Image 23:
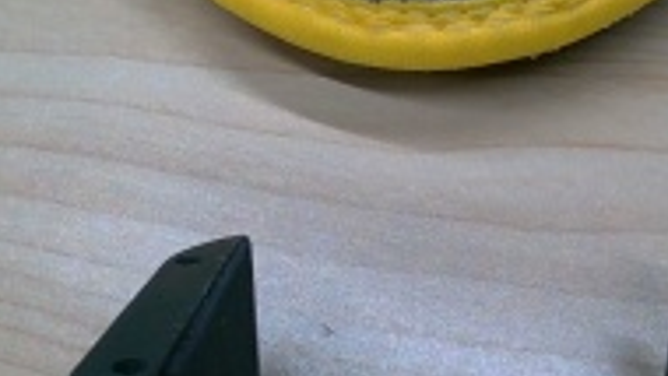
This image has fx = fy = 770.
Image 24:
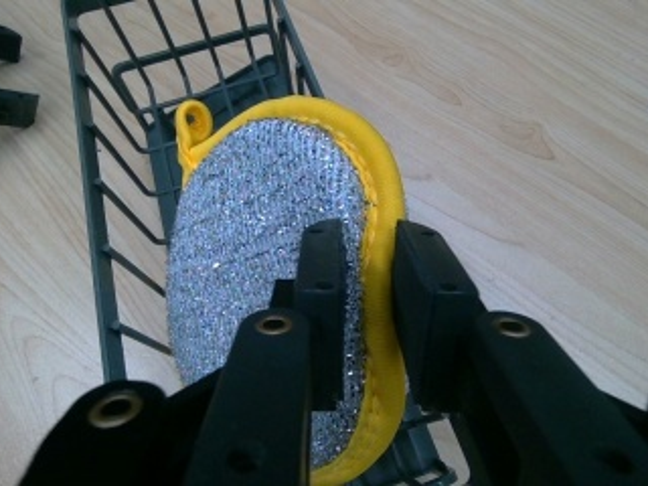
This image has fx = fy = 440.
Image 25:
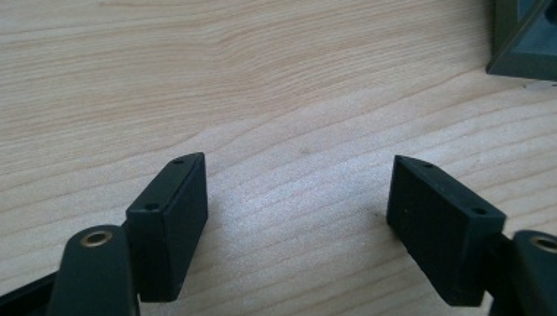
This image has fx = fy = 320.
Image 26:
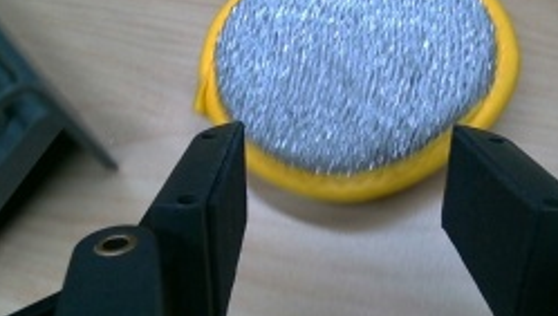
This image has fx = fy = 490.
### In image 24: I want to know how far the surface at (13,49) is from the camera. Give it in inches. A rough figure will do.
12

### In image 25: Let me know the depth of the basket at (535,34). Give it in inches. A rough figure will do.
5

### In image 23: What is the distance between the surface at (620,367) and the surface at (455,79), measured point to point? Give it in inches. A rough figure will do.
2

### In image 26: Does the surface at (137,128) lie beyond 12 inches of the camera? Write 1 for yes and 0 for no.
0

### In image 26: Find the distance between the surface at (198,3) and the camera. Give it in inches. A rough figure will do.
9

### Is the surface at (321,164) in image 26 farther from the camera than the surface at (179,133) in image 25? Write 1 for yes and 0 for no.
1

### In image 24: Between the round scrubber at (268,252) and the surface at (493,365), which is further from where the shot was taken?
round scrubber at (268,252)

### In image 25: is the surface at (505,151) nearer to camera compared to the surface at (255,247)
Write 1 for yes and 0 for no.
0

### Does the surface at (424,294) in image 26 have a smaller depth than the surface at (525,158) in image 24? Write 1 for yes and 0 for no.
1

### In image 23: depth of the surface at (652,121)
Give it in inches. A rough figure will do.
5

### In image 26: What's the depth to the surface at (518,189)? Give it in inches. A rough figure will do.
3

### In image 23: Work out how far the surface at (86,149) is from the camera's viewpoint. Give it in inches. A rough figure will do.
5

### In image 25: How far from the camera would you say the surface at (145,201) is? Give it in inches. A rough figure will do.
3

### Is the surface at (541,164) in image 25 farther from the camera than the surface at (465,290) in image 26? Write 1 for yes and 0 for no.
0

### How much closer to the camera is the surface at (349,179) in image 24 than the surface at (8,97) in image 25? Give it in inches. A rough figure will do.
1

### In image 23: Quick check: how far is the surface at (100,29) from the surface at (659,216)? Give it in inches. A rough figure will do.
4

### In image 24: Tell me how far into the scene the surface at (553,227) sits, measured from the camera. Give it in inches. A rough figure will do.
10

